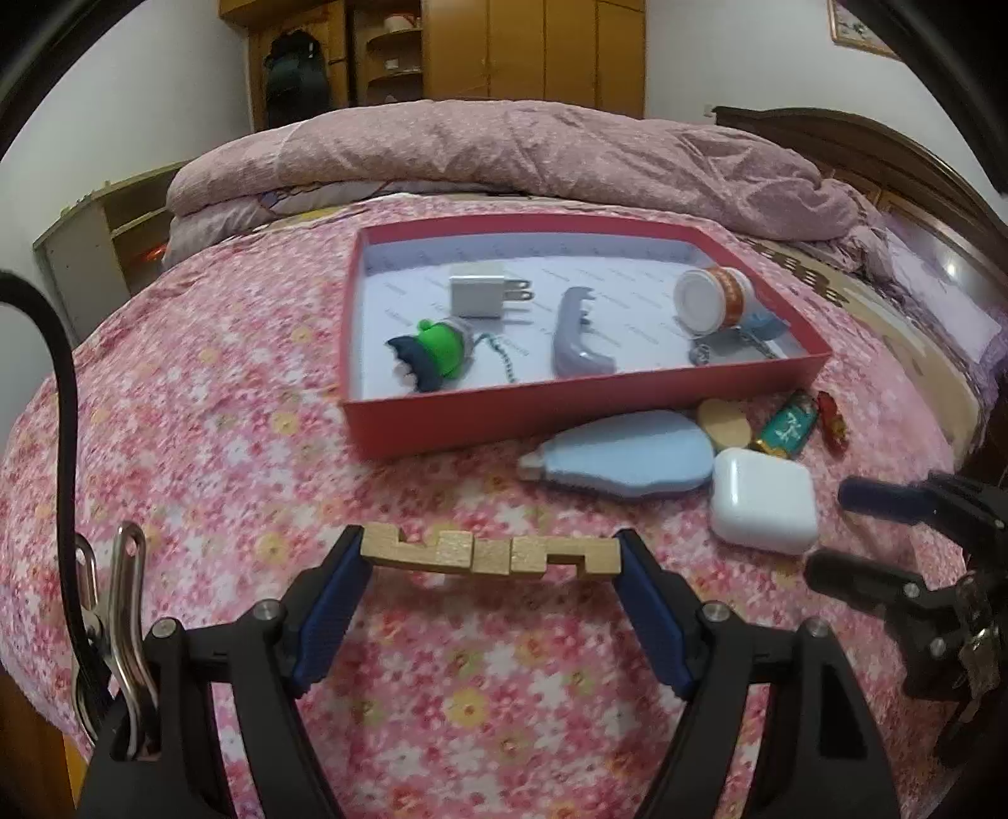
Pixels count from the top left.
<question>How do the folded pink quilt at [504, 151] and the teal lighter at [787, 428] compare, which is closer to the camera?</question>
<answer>The teal lighter</answer>
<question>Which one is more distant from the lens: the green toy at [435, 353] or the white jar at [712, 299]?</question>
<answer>The white jar</answer>
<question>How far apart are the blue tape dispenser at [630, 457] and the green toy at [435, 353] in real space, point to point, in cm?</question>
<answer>~8.9cm</answer>
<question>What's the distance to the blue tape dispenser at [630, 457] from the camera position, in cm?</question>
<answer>~13.5cm</answer>
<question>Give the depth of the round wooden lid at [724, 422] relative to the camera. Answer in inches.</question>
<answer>~6.1in</answer>
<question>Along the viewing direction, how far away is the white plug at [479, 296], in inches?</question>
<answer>~7.6in</answer>
